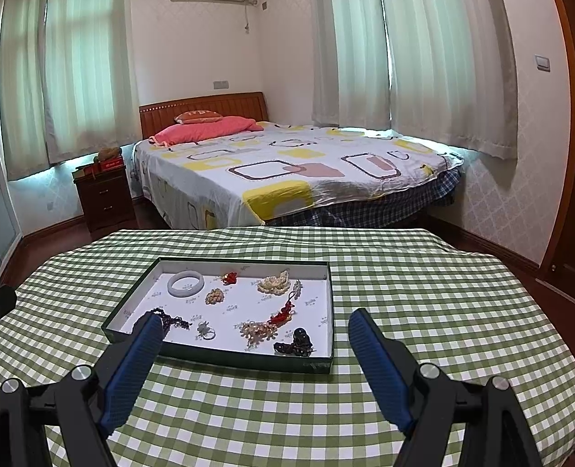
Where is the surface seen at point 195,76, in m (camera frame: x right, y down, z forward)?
(-0.887, -1.615, 2.412)

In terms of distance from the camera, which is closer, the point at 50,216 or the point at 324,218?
the point at 324,218

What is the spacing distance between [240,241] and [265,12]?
299.4 centimetres

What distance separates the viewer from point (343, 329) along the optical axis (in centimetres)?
38.5

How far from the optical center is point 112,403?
0.06m

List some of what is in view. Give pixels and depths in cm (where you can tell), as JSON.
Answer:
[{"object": "silver ring", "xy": [207, 332]}, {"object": "pale bangle", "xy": [186, 284]}, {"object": "small red charm", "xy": [230, 278], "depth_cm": 49.0}]

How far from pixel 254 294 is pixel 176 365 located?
0.18 meters

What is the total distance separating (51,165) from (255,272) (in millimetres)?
2405

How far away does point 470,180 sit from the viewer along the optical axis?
1.45m

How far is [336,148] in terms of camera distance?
1.39 metres

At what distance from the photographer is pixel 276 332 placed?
1.254 ft

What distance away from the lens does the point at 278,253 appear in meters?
0.57

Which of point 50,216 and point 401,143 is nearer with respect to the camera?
point 401,143

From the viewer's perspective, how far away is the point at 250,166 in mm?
1014

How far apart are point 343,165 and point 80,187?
198.9cm

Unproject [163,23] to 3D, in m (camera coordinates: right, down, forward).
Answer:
(-1.140, -2.106, 1.974)

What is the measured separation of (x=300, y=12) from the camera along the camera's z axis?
78.93 inches

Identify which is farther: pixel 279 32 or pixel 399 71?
pixel 279 32
